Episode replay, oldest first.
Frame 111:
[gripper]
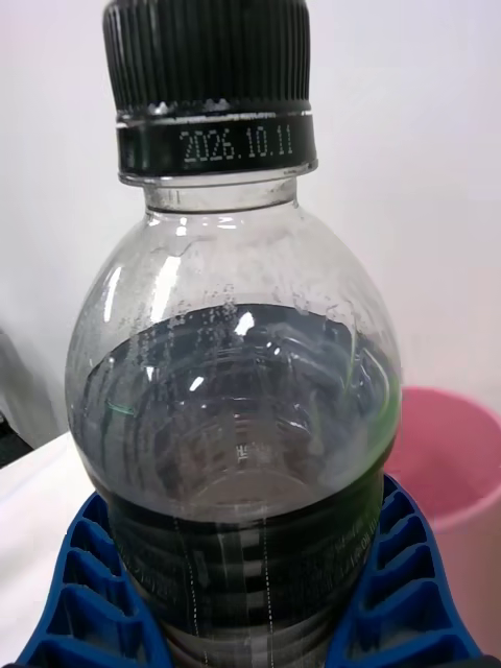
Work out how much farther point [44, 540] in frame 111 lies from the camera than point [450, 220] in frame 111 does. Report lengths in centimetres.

26.4 centimeters

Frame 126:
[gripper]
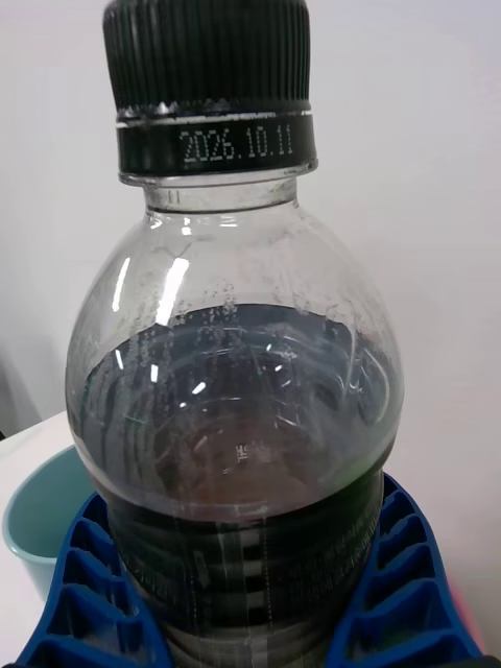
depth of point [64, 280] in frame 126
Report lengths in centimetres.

73.4 centimeters

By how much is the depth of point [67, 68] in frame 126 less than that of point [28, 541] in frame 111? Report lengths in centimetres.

13.3 centimeters

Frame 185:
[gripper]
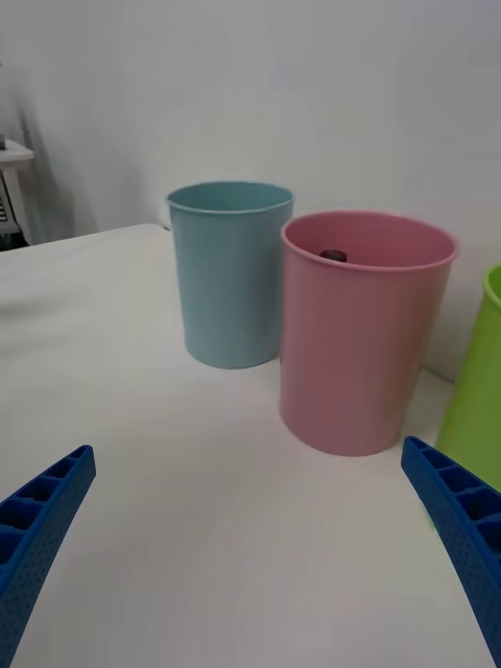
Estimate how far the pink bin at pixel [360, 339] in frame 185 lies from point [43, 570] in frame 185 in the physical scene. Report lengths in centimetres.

30.5 centimeters

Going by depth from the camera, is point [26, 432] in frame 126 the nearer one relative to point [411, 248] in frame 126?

no

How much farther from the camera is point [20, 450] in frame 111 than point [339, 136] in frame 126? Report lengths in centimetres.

222.9 centimeters

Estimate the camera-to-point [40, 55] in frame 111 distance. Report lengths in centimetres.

70.1 centimeters

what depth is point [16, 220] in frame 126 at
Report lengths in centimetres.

79.6 centimeters

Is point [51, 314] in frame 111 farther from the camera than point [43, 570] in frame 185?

yes

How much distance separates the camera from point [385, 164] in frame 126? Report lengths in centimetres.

26.8 centimeters

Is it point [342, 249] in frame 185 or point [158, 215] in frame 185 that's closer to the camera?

point [342, 249] in frame 185

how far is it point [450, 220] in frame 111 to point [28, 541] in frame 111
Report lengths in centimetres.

71.6 centimeters

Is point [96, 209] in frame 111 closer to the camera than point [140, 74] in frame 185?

yes

